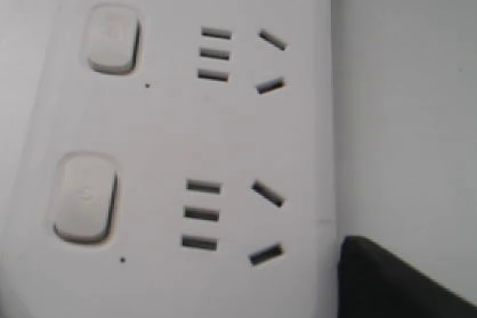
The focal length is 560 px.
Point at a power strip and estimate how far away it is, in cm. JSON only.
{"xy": [168, 255], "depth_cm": 11.2}
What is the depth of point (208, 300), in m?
0.109
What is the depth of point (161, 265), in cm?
11.1
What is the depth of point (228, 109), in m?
0.129
